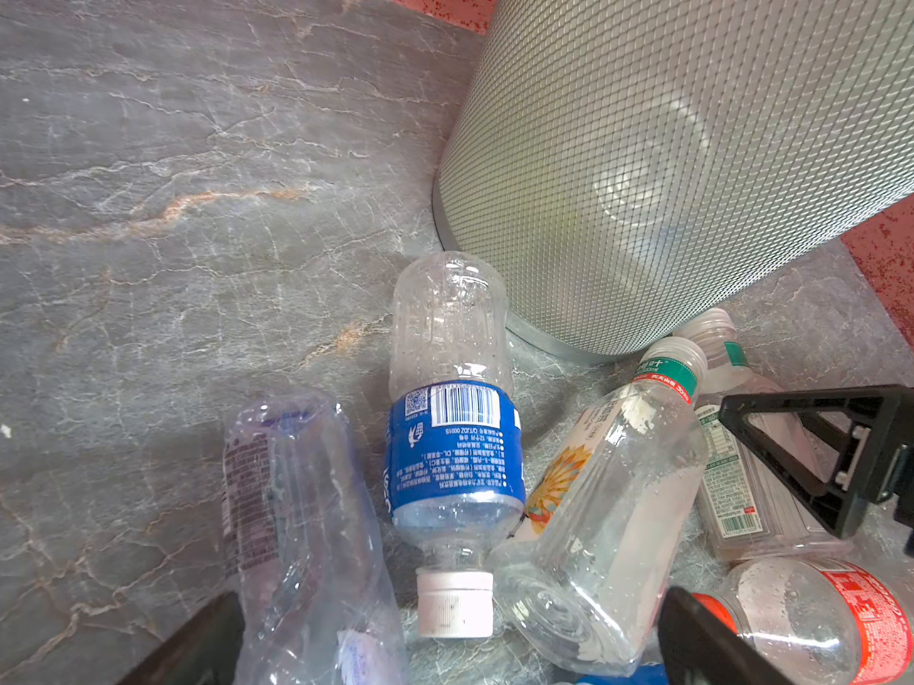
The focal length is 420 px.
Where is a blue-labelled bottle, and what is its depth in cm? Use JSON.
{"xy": [452, 474], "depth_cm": 16.5}
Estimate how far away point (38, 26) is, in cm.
24.5
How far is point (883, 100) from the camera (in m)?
0.143
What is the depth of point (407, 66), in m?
0.370
